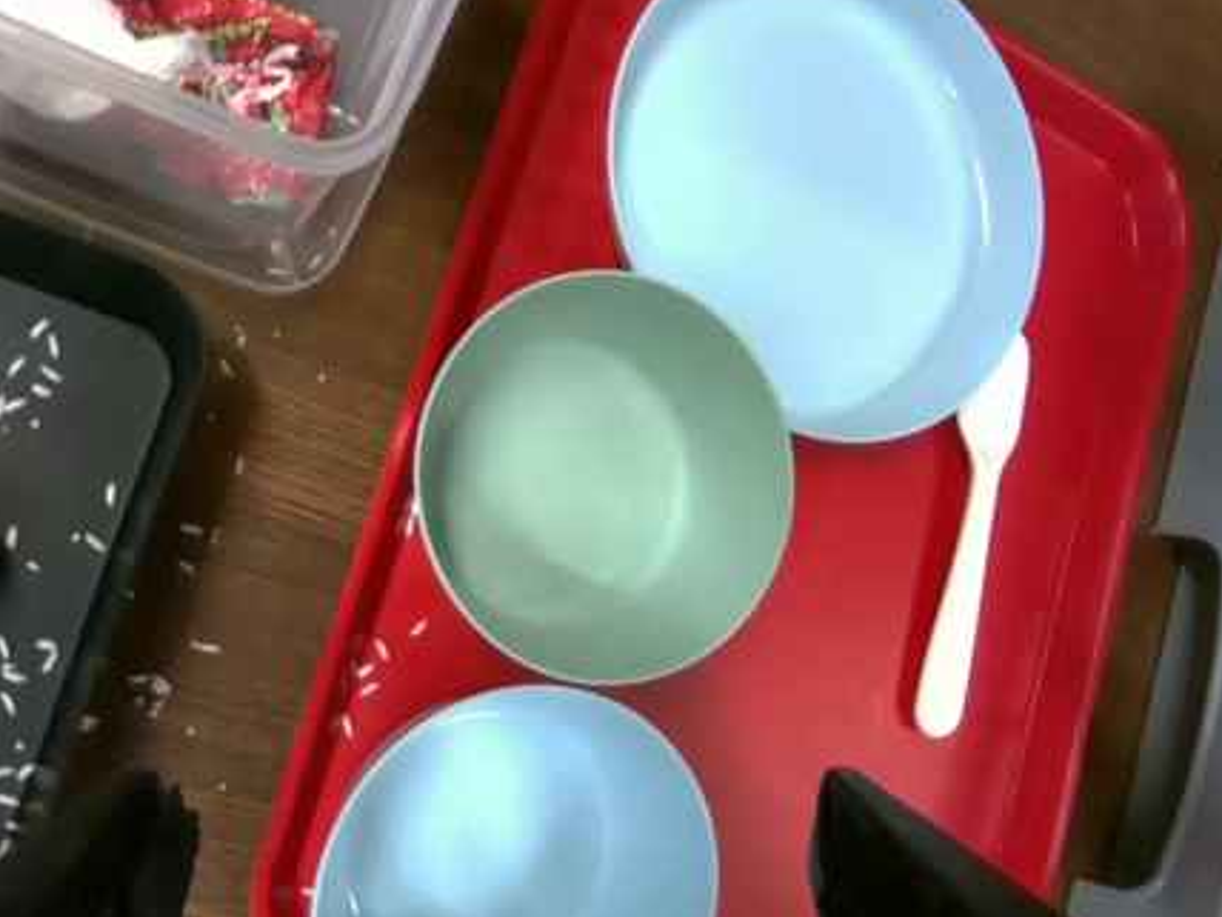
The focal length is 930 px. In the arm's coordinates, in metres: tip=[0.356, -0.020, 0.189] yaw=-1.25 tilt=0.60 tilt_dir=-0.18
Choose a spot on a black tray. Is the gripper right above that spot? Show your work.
Black tray: pixel (129, 401)
Going straight down, the gripper lands at: (296, 635)
Offset right in the image ~ -0.050 m
Offset up in the image ~ 0.069 m
Image right, in the arm's axes = (cos(yaw), sin(yaw)) = (cos(-1.25), sin(-1.25)) = (0.315, -0.949)
Image up, in the arm's axes = (-sin(yaw), cos(yaw)) = (0.949, 0.315)
Move = offset right * image right + offset up * image up = -0.050 * (0.315, -0.949) + 0.069 * (0.949, 0.315) = (0.050, 0.069) m
Goal = tip + move = (0.356, -0.020) + (0.050, 0.069) = (0.406, 0.049) m
Distance to move = sqrt(0.050**2 + 0.069**2) = 0.085 m
Lined up (within 0.02 m)? 0.085 >= 0.02, so no
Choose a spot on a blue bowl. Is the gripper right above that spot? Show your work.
Blue bowl: pixel (515, 847)
Going straight down, the gripper lands at: (296, 635)
Offset right in the image ~ 0.071 m
Offset up in the image ~ -0.070 m
Image right, in the arm's axes = (cos(yaw), sin(yaw)) = (cos(-1.25), sin(-1.25)) = (0.315, -0.949)
Image up, in the arm's axes = (-sin(yaw), cos(yaw)) = (0.949, 0.315)
Move = offset right * image right + offset up * image up = 0.071 * (0.315, -0.949) + (-0.070) * (0.949, 0.315) = (-0.044, -0.089) m
Goal = tip + move = (0.356, -0.020) + (-0.044, -0.089) = (0.312, -0.109) m
Distance to move = sqrt((-0.044)**2 + (-0.089)**2) = 0.099 m
Lined up (within 0.02 m)? 0.099 >= 0.02, so no
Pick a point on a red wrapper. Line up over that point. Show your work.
Red wrapper: pixel (229, 29)
Going straight down, the gripper lands at: (296, 635)
Offset right in the image ~ -0.025 m
Offset up in the image ~ 0.172 m
Image right, in the arm's axes = (cos(yaw), sin(yaw)) = (cos(-1.25), sin(-1.25)) = (0.315, -0.949)
Image up, in the arm's axes = (-sin(yaw), cos(yaw)) = (0.949, 0.315)
Move = offset right * image right + offset up * image up = -0.025 * (0.315, -0.949) + 0.172 * (0.949, 0.315) = (0.155, 0.078) m
Goal = tip + move = (0.356, -0.020) + (0.155, 0.078) = (0.511, 0.058) m
Distance to move = sqrt(0.155**2 + 0.078**2) = 0.174 m
Lined up before moving (within 0.02 m)? 0.174 >= 0.02, so no
